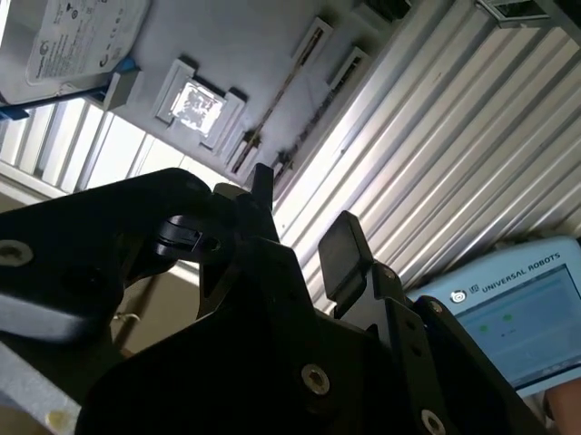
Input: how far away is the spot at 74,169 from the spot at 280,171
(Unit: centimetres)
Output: 20.3 centimetres
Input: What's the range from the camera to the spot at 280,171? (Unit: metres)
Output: 0.318 metres
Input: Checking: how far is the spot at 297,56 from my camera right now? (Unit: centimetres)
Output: 29.0 centimetres
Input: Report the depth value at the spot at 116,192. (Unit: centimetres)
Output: 9.0 centimetres
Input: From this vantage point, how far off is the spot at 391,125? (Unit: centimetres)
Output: 32.6 centimetres
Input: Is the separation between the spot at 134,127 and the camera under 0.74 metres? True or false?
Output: true
